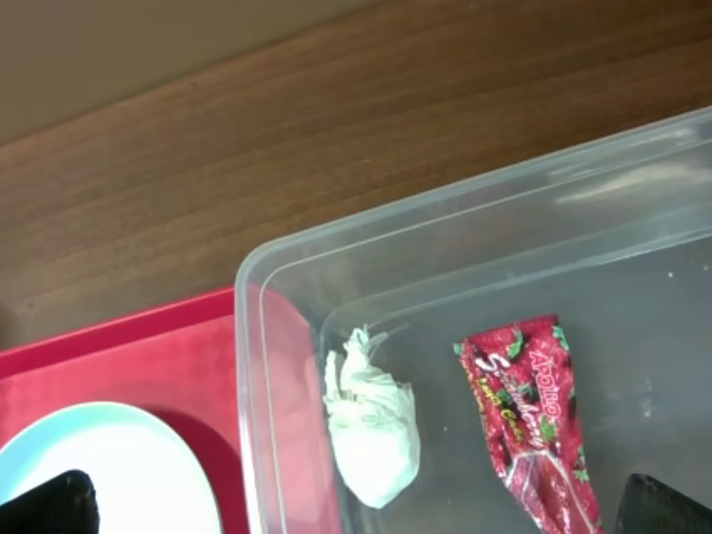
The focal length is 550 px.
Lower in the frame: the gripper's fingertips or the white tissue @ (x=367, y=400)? the gripper's fingertips
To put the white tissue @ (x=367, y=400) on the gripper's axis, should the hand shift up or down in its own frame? down
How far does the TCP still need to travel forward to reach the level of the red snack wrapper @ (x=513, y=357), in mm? 173
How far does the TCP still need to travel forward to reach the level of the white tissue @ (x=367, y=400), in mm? 157
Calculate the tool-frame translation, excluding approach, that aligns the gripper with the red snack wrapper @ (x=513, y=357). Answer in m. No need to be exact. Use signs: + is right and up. (0.08, -0.07)
